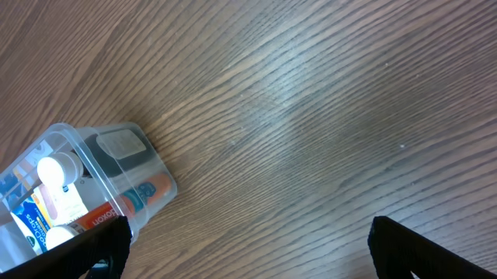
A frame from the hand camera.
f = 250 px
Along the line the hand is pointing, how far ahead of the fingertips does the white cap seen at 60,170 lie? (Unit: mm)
109 millimetres
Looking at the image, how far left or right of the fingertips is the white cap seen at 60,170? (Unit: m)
Left: 0.159 metres
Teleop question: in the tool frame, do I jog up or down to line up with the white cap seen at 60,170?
Down
